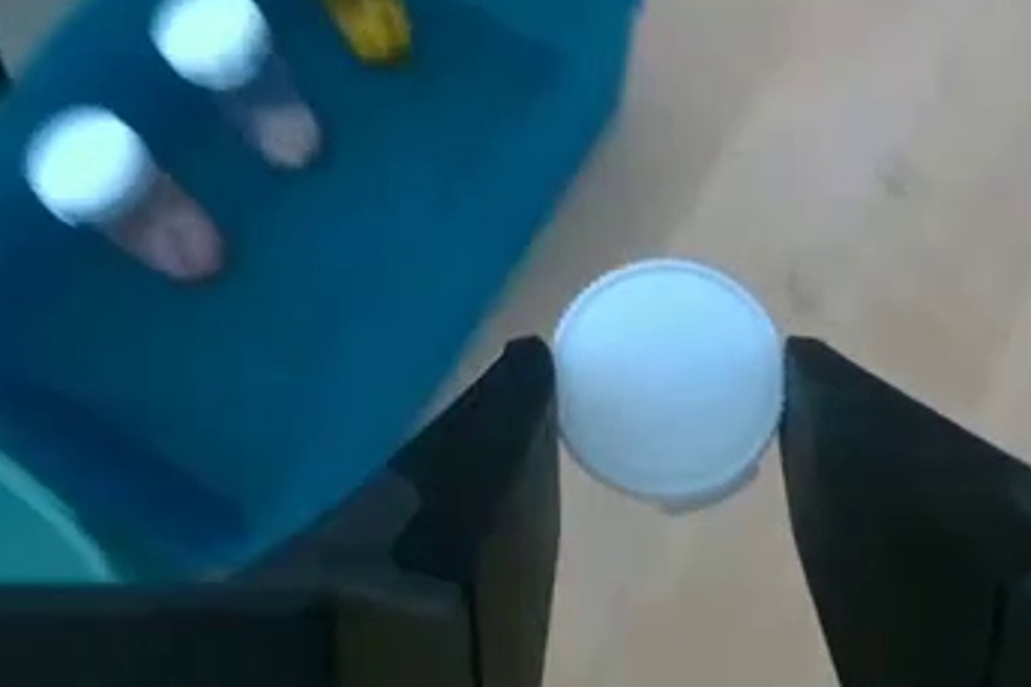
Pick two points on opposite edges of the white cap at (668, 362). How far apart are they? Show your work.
Actual size ≈ 2.6 cm
Opposite edges: (662, 262), (677, 508)
Size in pixels = √((677 − 662)² + (508 − 262)²) = 246 px
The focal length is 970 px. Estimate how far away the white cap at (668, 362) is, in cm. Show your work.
Depth = focal length × actual size / size in pixels = 970 × 2.6 / 246 = 10.3 cm
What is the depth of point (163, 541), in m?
0.20
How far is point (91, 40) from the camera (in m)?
0.25
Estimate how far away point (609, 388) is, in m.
0.10
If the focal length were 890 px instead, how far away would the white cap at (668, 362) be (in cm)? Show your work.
Depth = focal length × actual size / size in pixels = 890 × 2.6 / 246 = 9.4 cm
